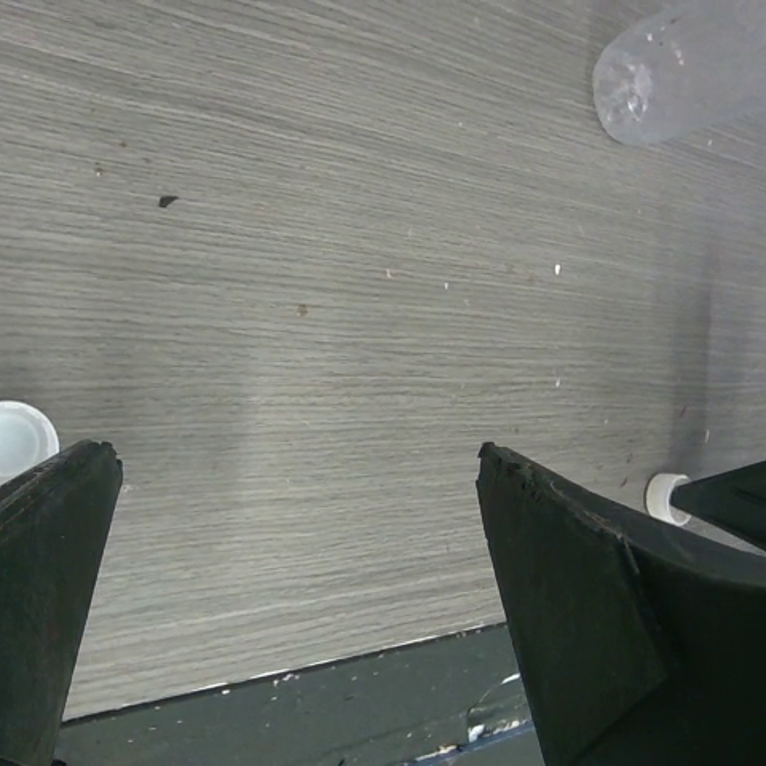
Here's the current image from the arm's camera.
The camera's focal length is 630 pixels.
If you were moving the bottle seen at (707, 63) instead, would you move it left or right, as the camera sees it, to put it dead centre?
Left.
If one arm comes in from the left edge of the photo and another from the right, which arm is nearer to the small round white plastic cap seen at (5, 438), right or left?
Left.
If we want the bottle seen at (707, 63) and the small round white plastic cap seen at (5, 438) less likely to touch, which way should the bottle seen at (707, 63) be nudged sideways in the picture, right or left?
Right.
